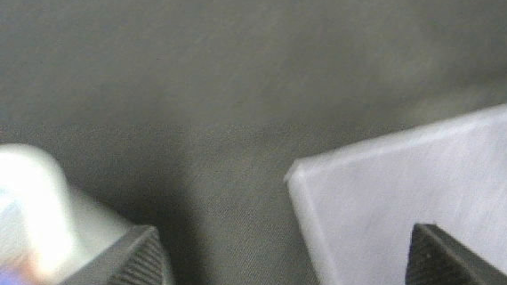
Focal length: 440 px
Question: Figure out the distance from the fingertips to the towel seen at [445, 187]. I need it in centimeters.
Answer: I'd put it at 32.9 centimeters.

